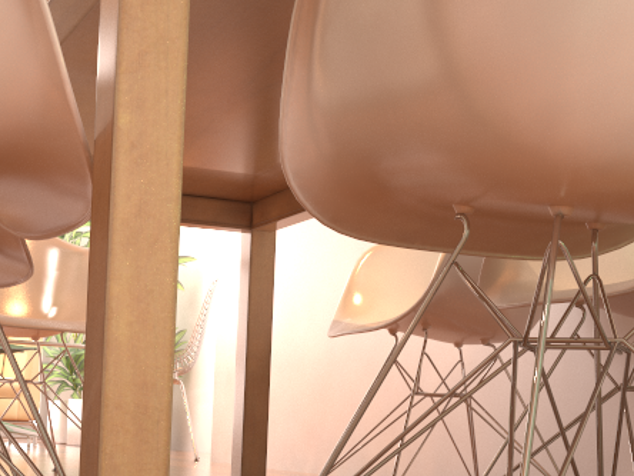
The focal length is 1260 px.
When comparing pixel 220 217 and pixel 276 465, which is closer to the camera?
pixel 220 217

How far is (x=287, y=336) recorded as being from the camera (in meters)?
5.14

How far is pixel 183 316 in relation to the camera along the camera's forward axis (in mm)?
8560

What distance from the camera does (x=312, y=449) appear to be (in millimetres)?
4819

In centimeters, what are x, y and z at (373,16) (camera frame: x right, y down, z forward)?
(6, -24, 142)

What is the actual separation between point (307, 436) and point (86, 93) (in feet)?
8.78

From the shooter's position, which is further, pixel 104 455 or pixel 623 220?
pixel 623 220

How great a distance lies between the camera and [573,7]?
4.11 ft

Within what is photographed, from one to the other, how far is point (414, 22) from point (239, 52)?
0.84 m

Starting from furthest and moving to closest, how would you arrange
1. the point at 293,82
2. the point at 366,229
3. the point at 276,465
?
the point at 276,465 → the point at 366,229 → the point at 293,82

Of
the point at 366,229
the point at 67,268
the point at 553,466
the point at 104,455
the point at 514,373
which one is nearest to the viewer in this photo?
the point at 104,455

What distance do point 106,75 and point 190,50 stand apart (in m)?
0.84

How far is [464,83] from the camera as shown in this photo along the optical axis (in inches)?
51.9

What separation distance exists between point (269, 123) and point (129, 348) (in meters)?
1.41

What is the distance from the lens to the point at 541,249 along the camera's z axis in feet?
5.76

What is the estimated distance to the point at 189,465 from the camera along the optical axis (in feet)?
16.8

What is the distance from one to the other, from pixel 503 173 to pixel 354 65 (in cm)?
23

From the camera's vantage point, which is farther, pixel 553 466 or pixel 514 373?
pixel 553 466

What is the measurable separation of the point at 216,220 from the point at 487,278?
1.08 meters

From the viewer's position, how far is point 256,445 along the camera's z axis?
3435 mm

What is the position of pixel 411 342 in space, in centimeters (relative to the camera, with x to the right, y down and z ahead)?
(31, 35, 420)

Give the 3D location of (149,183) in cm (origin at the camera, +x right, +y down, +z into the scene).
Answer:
(-17, -5, 130)

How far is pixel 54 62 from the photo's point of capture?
1.34 m
